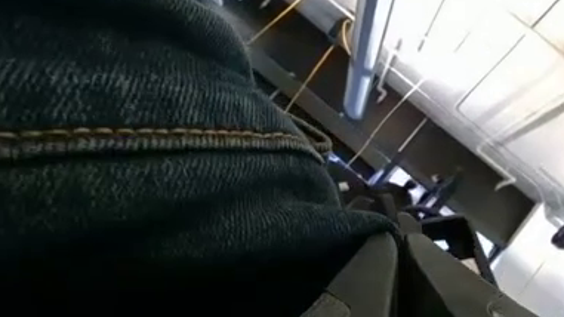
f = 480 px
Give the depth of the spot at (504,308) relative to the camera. approximately 64mm
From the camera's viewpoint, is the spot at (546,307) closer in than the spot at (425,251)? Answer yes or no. no
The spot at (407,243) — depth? approximately 95mm
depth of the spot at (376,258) approximately 87mm
